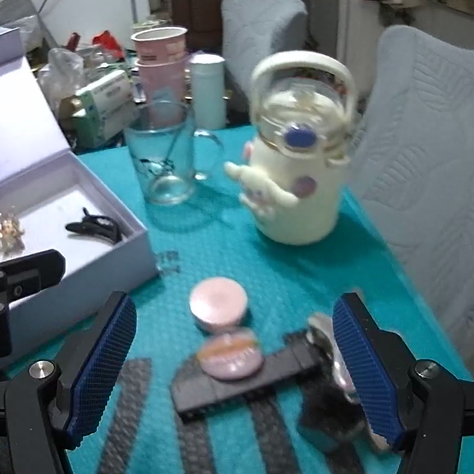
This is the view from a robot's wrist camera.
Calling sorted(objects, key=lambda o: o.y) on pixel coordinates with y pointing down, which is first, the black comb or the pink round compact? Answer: the pink round compact
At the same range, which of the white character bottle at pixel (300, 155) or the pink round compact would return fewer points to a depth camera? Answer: the pink round compact
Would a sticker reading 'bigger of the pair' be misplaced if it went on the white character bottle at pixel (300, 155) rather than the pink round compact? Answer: no
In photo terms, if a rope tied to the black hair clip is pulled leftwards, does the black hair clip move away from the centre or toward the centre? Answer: away from the centre
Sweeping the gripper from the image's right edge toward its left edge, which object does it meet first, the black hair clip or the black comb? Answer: the black comb
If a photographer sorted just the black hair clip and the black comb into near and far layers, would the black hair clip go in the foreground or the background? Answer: the background
